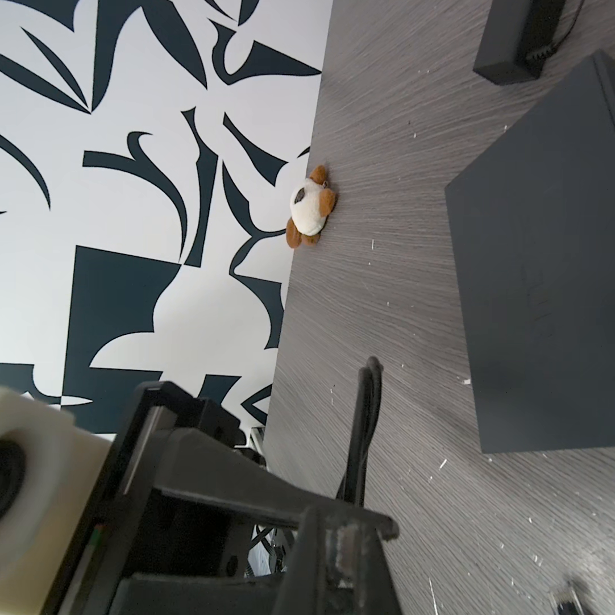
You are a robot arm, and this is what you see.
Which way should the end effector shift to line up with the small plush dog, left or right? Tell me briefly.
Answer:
My answer: left.
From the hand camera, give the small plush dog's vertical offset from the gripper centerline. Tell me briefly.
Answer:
Should be 0.2 cm up.
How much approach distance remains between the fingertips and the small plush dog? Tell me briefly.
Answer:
42.7 cm ahead.
